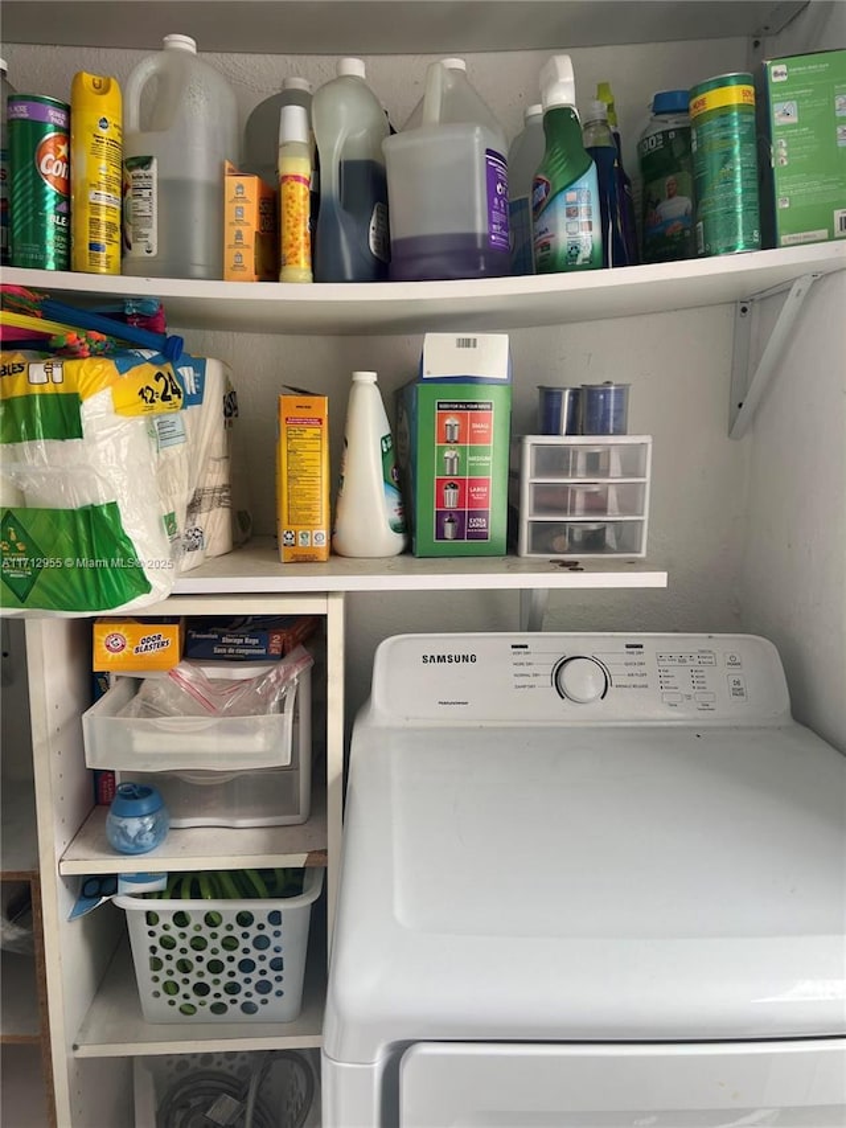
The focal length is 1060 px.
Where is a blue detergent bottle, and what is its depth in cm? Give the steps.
Location: (349, 180)
Endpoints: (346, 58), (352, 281)
Size in pixels = sqrt((352 - 346)^2 + (281 - 58)^2) = 223 px
Actual size: about 28.5 cm
Depth = focal length * actual size / size in pixels = 1060 * 28.5 / 223 = 135.5 cm
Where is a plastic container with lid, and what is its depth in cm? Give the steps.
Location: (177, 163)
Endpoints: (172, 277), (180, 36)
Size in pixels = sqrt((180 - 172)^2 + (277 - 36)^2) = 241 px
Actual size: about 30.3 cm
Depth = focal length * actual size / size in pixels = 1060 * 30.3 / 241 = 133.3 cm
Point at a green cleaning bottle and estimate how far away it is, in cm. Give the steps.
Location: (563, 181)
Endpoints: (558, 54), (569, 269)
Size in pixels = sqrt((569 - 558)^2 + (269 - 54)^2) = 215 px
Actual size: about 26.8 cm
Depth = focal length * actual size / size in pixels = 1060 * 26.8 / 215 = 132.1 cm
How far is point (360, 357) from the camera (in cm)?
160.1
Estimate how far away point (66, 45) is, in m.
1.527
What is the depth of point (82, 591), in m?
1.181
